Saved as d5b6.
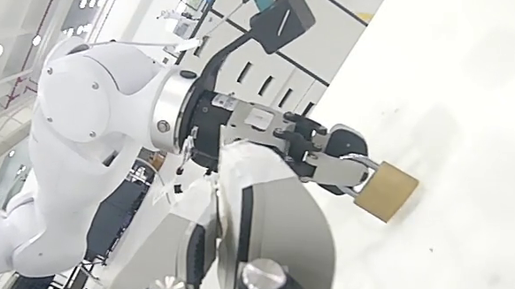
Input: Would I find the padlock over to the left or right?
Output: Right
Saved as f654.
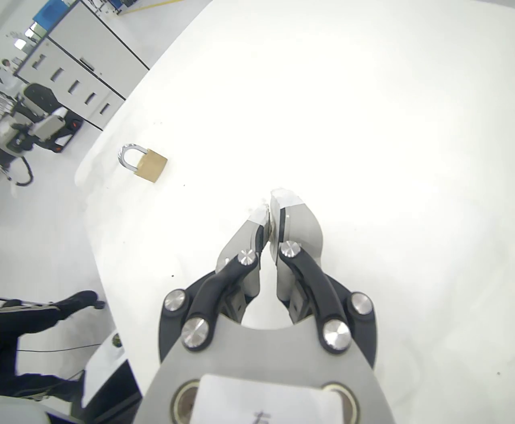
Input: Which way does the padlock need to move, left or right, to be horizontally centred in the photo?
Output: Right
